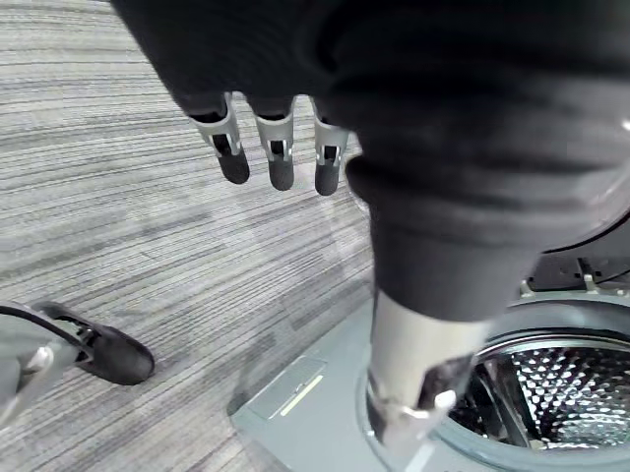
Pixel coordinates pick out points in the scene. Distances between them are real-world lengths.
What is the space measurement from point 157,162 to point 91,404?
41.0 cm

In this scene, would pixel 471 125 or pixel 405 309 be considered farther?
pixel 405 309

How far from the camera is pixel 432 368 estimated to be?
0.223 ft

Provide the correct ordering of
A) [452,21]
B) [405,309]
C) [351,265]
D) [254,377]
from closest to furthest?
[452,21] → [405,309] → [254,377] → [351,265]

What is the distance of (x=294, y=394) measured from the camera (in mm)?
518

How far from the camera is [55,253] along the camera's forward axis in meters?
0.46

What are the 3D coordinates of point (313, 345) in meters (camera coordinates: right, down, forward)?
(-0.021, 0.221, 0.663)

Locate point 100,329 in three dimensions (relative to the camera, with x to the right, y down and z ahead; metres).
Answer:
(-0.336, 0.127, 0.455)

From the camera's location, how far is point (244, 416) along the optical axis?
0.53 m

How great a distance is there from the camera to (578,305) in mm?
456

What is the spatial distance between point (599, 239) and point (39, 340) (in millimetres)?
656

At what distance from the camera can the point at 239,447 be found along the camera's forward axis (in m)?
0.56

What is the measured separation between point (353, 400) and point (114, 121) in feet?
2.01

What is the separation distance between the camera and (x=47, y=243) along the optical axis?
17.84 inches

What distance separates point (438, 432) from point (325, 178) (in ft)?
1.09

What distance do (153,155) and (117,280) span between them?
0.763ft

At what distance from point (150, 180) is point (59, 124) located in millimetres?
149

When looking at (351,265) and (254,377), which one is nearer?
(254,377)

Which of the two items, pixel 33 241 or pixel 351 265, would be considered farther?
pixel 351 265

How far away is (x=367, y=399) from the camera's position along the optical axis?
0.09m

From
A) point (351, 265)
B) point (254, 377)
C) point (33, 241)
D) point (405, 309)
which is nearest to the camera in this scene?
point (405, 309)

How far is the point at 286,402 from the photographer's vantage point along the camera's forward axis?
0.51 m

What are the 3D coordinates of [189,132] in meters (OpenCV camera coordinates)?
(-0.266, -0.228, 0.599)
